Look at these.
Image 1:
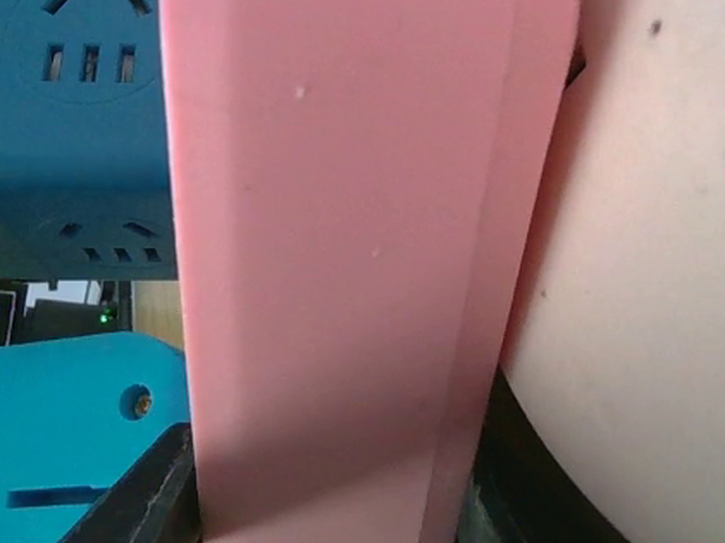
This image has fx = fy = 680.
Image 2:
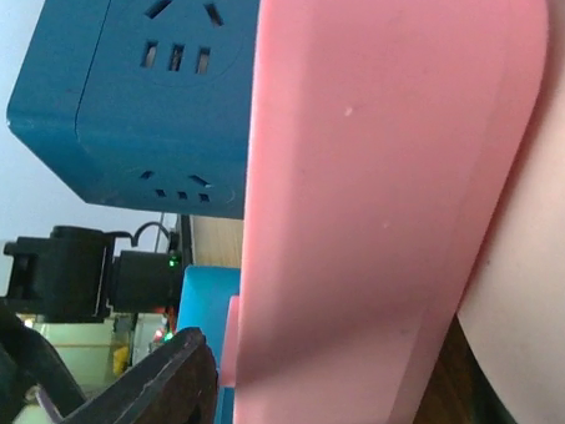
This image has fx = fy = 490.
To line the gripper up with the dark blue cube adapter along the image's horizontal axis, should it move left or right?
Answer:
left
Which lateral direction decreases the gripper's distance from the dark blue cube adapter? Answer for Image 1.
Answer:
left
